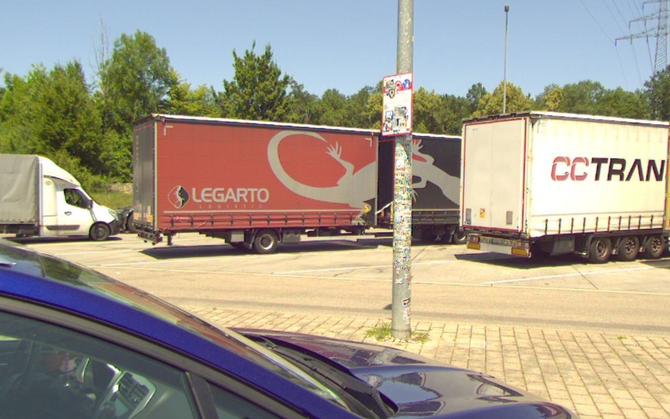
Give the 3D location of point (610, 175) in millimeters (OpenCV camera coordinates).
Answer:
(7958, -942, 17760)

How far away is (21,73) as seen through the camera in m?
43.6

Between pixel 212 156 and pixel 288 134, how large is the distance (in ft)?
8.62

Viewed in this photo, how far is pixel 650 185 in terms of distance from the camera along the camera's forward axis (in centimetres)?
1881

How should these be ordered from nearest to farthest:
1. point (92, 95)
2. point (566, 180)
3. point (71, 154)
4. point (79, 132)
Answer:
point (566, 180) → point (71, 154) → point (79, 132) → point (92, 95)

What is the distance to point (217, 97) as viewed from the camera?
1805 inches

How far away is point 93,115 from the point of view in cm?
3754

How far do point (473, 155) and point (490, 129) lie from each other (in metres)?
0.94

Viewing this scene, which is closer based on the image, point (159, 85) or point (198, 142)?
point (198, 142)

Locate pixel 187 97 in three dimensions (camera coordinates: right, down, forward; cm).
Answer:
(-1064, -772, 4347)

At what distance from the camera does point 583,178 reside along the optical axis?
17.2 m

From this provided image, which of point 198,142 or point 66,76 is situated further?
point 66,76

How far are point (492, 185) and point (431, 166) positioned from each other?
5796 millimetres

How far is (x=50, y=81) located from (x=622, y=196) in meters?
32.9

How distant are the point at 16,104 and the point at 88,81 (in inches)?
229

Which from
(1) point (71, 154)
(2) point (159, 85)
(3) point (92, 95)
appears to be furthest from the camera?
(3) point (92, 95)

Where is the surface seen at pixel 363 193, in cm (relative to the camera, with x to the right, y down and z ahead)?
(98, -53, 2100)

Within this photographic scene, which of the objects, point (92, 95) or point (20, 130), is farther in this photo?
point (92, 95)

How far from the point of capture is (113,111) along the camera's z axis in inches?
1604

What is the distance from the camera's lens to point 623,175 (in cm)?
1809

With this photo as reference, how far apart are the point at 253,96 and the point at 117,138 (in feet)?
32.0

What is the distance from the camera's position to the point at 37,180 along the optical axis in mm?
22068

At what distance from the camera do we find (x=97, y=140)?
1517 inches
